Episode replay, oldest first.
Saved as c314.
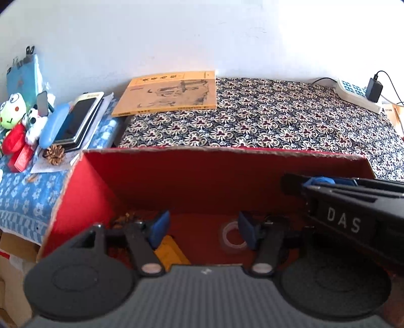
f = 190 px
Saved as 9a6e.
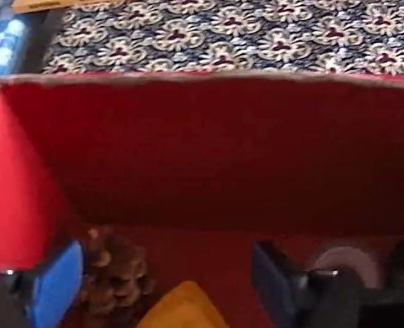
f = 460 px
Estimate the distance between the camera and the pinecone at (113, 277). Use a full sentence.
The pinecone at (113, 277) lies at roughly 21.3 cm from the camera.
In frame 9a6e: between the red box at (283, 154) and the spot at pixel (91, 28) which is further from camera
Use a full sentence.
Of the red box at (283, 154) and the spot at pixel (91, 28), the one sitting further away is the spot at pixel (91, 28).
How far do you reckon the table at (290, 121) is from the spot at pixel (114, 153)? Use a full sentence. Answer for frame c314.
The table at (290, 121) and the spot at pixel (114, 153) sit about 33.1 cm from each other.
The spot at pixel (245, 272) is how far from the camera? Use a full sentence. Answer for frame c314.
The spot at pixel (245, 272) is at a depth of 5.9 cm.
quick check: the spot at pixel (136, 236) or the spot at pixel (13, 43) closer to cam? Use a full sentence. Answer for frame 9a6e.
Of the spot at pixel (136, 236) and the spot at pixel (13, 43), nearest the camera position is the spot at pixel (136, 236).
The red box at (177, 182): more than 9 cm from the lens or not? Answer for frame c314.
Yes
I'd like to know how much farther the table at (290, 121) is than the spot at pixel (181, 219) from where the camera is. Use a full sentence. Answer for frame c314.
Relative to the spot at pixel (181, 219), the table at (290, 121) is further back by 11.7 cm.
